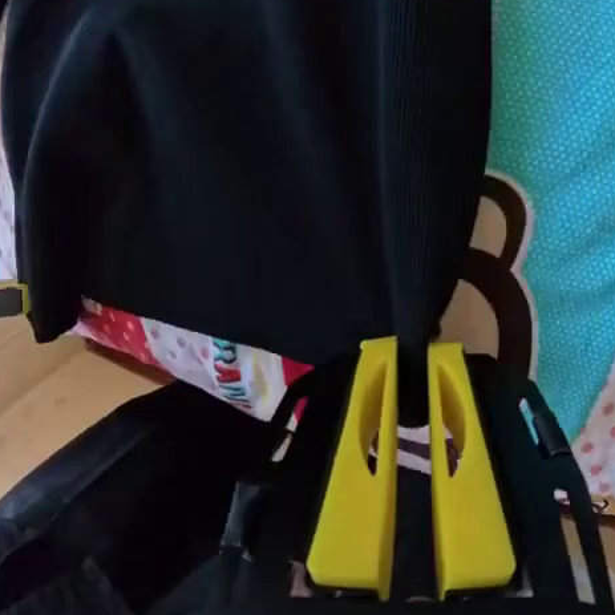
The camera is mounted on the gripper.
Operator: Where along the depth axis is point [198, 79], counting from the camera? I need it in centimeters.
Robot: About 16.8 centimeters.
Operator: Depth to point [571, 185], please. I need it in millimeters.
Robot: About 118 millimeters.
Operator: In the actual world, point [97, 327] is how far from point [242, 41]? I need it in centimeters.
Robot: About 27.3 centimeters.
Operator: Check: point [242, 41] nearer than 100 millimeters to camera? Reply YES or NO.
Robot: NO.
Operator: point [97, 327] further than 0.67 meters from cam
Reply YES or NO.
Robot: NO.
